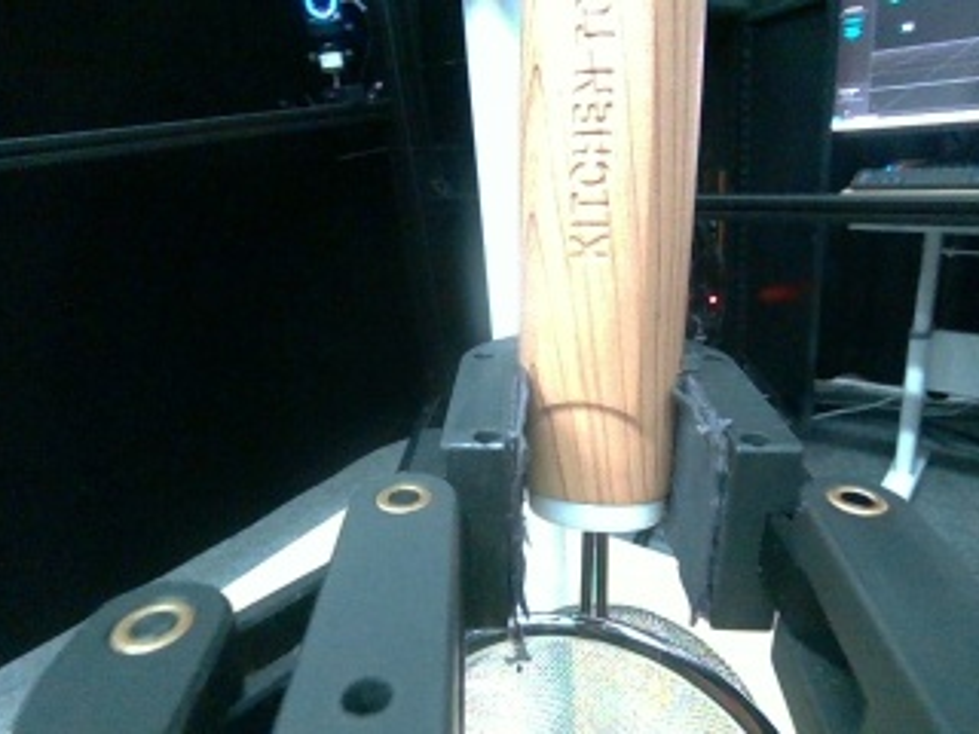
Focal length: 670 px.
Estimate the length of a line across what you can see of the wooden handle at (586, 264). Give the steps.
Actual size ≈ 2.2 cm
Opposite edges: (525, 264), (687, 266)
Size in pixels = √((687 − 525)² + (266 − 264)²) = 162 px
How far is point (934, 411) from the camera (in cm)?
193.3
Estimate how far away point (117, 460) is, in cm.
121.1
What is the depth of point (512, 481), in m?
0.08
